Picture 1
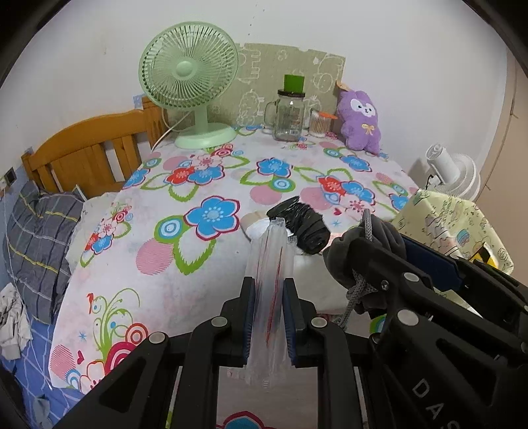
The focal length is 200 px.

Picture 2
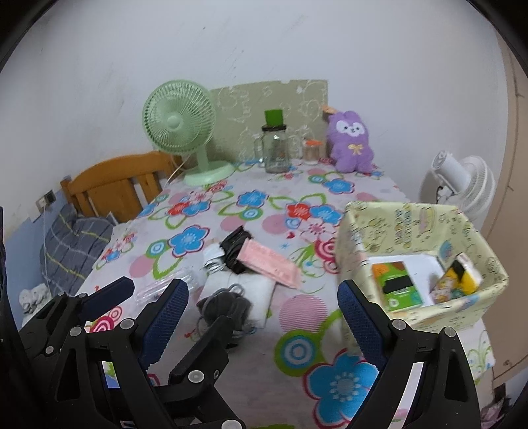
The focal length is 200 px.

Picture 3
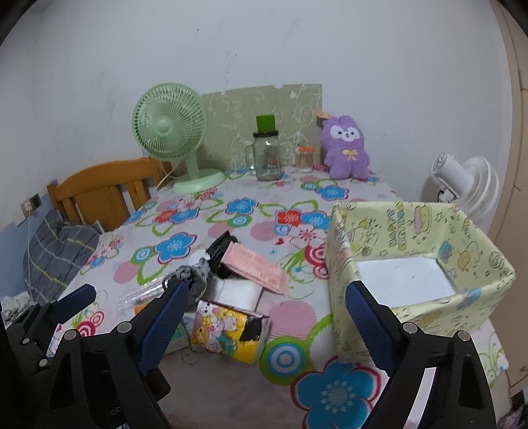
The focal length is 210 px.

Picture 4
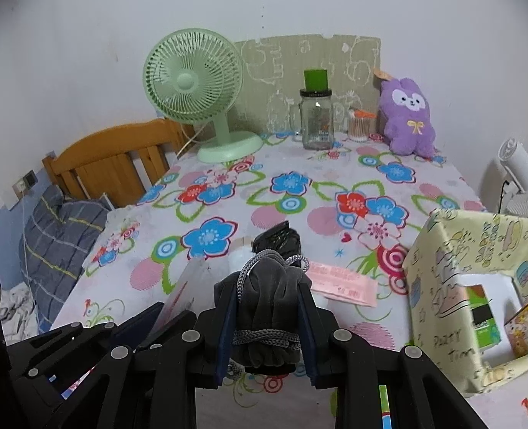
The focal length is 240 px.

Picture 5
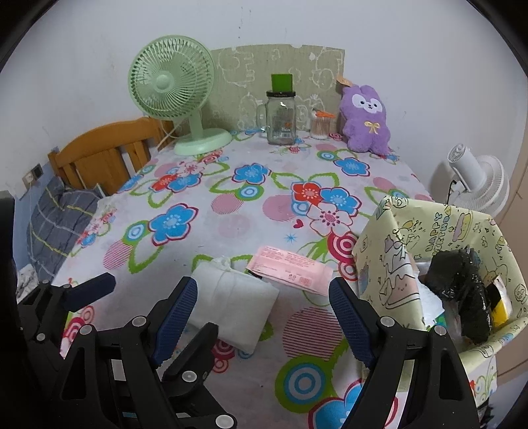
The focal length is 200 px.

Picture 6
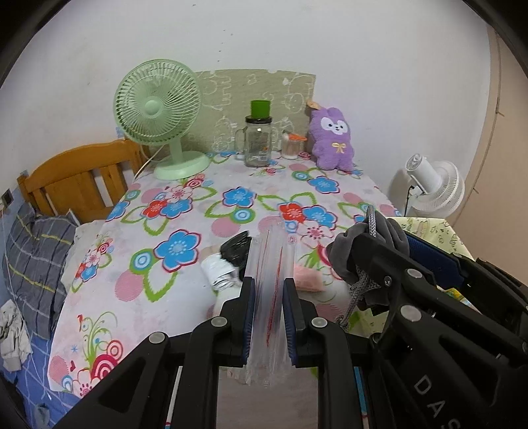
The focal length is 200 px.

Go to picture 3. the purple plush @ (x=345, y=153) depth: 55.7 centimetres.
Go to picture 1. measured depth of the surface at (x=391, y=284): 7.3 centimetres.
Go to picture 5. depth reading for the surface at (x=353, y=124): 43.6 centimetres.
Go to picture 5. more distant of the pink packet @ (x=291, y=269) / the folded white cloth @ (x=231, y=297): The pink packet.
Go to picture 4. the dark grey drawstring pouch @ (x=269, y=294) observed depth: 11.1 centimetres.
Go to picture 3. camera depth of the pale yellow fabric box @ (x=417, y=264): 24.6 centimetres.
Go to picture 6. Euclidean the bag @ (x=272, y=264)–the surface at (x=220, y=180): 41.8 centimetres.
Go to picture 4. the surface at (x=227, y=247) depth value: 32.0 centimetres.
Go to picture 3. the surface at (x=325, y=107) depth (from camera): 62.0 centimetres.
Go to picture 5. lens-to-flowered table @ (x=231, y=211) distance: 31.0 centimetres.
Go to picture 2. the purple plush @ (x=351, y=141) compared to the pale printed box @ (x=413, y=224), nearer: The pale printed box.
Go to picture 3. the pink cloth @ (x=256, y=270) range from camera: 25.2 centimetres.
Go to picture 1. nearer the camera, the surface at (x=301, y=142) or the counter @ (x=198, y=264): The counter @ (x=198, y=264).
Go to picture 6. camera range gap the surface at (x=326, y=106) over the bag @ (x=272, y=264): 44.9 centimetres.
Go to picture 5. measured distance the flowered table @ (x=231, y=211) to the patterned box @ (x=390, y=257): 23.5 centimetres.
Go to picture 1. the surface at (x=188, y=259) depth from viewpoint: 23.8 centimetres.
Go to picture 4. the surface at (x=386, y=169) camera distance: 42.9 centimetres.
